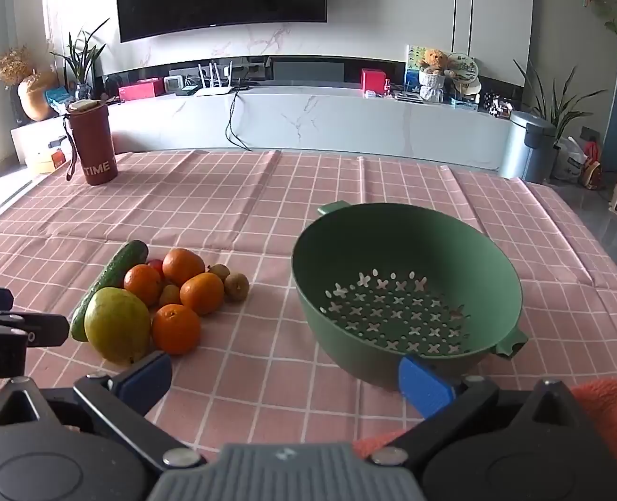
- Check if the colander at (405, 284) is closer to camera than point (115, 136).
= yes
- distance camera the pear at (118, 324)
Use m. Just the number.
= 0.255
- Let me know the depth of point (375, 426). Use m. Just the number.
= 0.246
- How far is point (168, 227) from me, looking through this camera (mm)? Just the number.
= 470
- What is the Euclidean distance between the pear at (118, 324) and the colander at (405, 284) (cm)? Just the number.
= 29.1
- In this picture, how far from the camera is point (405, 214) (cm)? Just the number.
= 36.1
